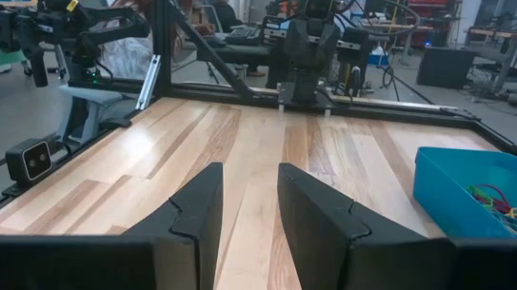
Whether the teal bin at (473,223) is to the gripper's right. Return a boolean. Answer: True
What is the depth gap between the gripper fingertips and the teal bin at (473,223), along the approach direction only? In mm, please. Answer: About 156 mm
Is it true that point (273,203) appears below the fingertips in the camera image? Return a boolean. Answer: True
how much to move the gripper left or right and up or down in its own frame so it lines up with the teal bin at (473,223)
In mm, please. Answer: 243 mm to the right, 149 mm down
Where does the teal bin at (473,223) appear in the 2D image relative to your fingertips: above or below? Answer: Below
